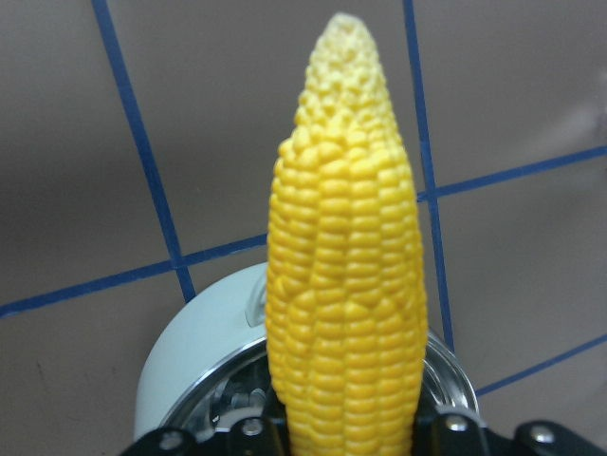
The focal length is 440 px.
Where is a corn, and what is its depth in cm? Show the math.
Pixel: (346, 325)
Opposite edges: (268, 235), (419, 235)
Apparent size = 419 - 268 = 151 px
Real size ≈ 3.8 cm
Distance = focal length × real size / apparent size = 440 × 3.8 / 151 = 11.1 cm
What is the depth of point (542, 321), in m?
0.491
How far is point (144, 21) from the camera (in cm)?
31.7
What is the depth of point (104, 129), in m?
0.325
